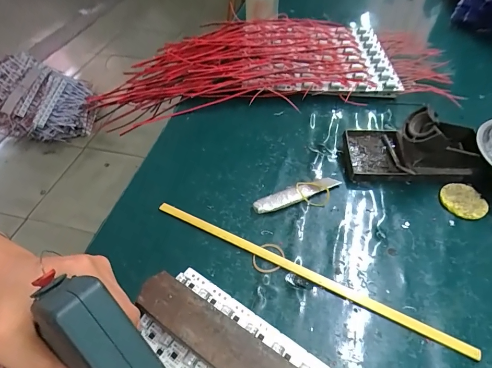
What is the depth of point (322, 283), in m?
0.310
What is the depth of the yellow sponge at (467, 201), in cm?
36.1
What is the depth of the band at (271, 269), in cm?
31.9
